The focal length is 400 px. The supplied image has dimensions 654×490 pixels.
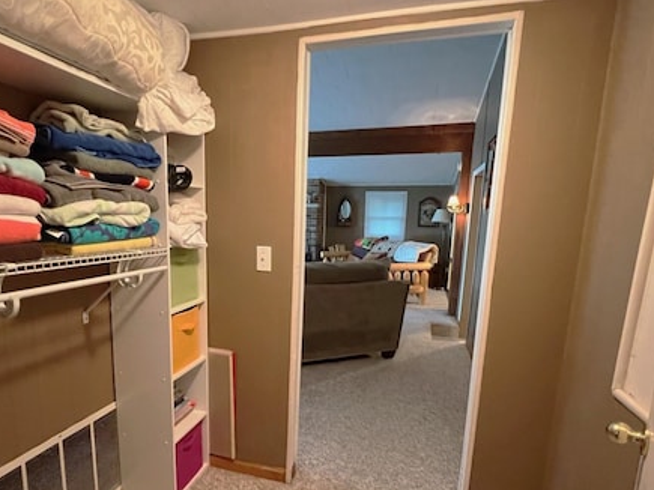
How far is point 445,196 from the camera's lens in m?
9.51

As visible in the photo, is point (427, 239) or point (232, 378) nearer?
point (232, 378)

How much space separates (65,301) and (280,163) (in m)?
1.04

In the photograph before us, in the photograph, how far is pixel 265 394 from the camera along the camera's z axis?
1.93 m

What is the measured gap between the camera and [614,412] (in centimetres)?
120

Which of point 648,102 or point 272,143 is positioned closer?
point 648,102

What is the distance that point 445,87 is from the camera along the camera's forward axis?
395 cm

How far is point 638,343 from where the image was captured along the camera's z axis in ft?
3.77

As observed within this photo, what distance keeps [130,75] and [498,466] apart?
209 cm

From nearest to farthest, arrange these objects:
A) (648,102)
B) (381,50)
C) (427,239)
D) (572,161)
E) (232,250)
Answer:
(648,102)
(572,161)
(232,250)
(381,50)
(427,239)

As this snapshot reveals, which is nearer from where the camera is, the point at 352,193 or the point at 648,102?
the point at 648,102

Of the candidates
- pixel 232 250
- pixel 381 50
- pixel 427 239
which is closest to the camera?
pixel 232 250

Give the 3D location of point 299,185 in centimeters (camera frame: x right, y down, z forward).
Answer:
(-13, -25, 181)

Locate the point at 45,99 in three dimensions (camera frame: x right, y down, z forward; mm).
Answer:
(-983, -498, 1396)

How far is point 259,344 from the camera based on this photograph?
6.28 ft

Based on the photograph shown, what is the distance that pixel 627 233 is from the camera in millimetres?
1268

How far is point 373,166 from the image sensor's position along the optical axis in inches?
328

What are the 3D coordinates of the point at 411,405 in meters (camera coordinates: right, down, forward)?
(0.60, 1.17, 2.85)

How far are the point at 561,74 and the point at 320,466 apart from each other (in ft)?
6.81

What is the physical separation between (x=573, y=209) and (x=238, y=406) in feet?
5.63

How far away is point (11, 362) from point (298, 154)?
1335mm

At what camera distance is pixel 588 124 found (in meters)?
1.55

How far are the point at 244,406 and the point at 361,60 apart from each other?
2.64 m
